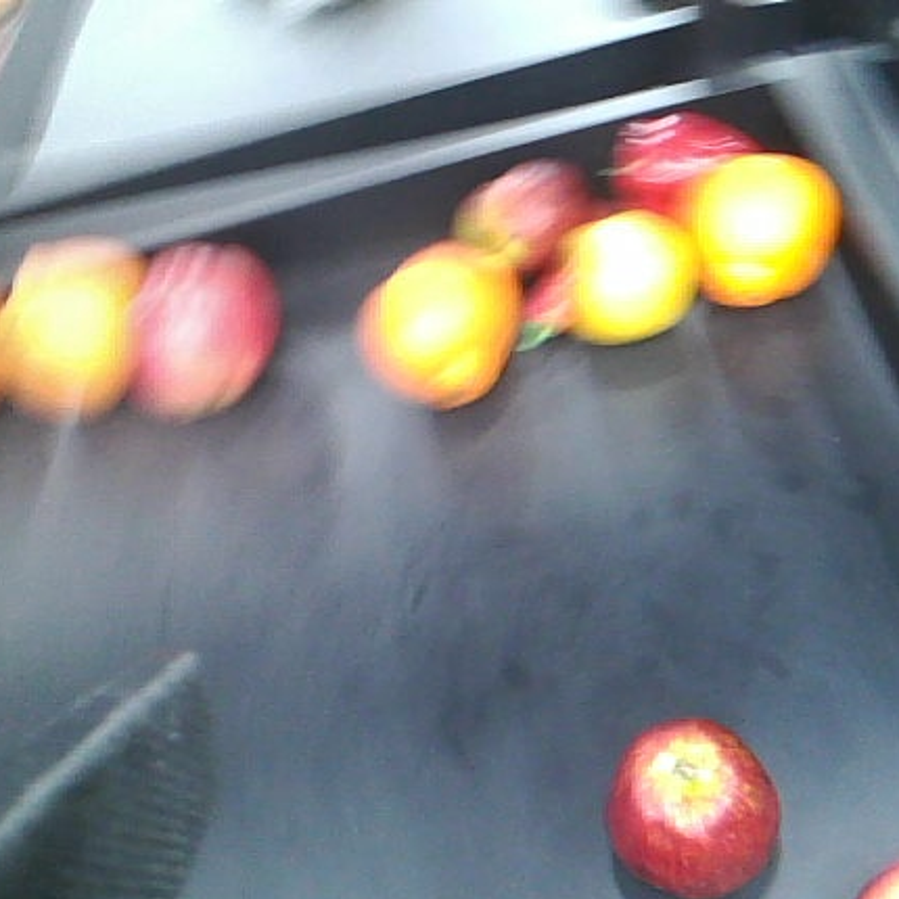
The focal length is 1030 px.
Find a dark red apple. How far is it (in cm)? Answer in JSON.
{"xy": [695, 803], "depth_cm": 42.2}
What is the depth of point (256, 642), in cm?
61.2
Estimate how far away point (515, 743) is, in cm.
53.6
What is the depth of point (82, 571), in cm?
67.7
